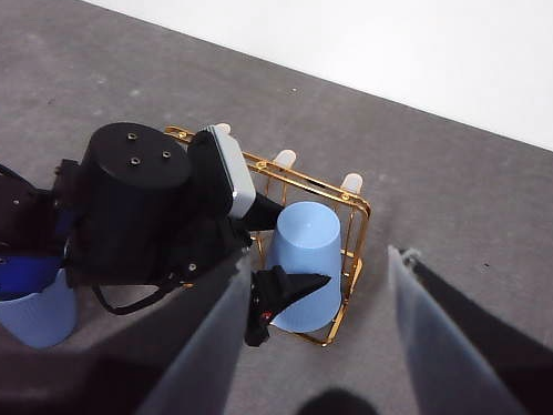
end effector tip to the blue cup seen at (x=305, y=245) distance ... 24.5 centimetres
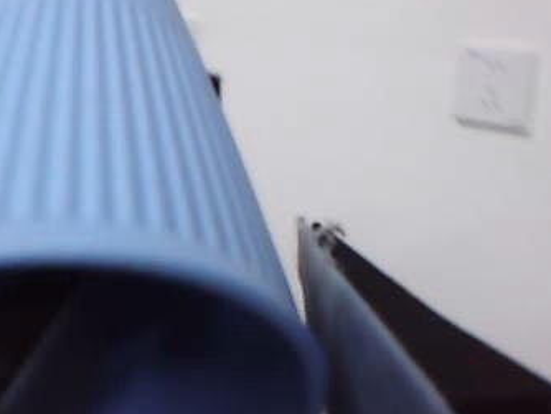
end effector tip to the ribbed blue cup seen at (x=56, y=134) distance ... 4.4 centimetres
